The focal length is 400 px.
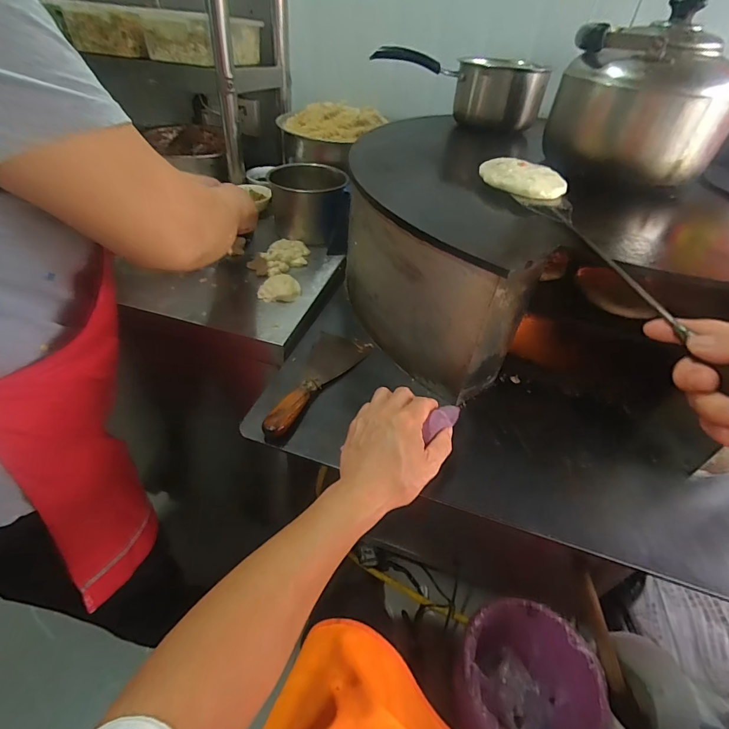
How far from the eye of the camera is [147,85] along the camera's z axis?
0.991 meters

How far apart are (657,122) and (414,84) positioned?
0.590m

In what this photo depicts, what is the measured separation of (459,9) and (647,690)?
4.987 ft

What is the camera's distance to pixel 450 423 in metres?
0.453

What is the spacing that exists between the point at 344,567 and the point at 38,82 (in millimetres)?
1028

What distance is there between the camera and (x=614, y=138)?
0.535 meters

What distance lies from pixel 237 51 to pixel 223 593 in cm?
95.4

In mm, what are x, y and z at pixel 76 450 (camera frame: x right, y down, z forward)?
(-324, 97, 452)

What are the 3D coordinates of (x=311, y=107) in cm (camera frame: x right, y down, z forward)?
(-11.8, -56.8, 88.8)

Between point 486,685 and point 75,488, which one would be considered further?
point 486,685

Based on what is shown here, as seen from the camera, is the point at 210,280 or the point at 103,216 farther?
the point at 210,280

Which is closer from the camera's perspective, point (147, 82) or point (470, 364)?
point (470, 364)

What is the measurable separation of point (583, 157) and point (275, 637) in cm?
67.0

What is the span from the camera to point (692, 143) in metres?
0.505

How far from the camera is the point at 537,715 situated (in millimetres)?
797

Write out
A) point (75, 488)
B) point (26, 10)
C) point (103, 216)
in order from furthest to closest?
point (75, 488) > point (103, 216) > point (26, 10)

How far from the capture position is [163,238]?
36.8cm

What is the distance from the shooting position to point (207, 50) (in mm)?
746

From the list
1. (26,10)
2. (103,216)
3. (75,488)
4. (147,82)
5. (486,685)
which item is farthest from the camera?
(147,82)

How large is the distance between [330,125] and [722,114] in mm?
659

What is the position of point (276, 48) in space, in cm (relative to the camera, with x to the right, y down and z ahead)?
(-20.7, -74.3, 94.4)

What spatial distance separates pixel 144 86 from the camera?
987 mm

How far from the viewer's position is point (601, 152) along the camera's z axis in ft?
1.800
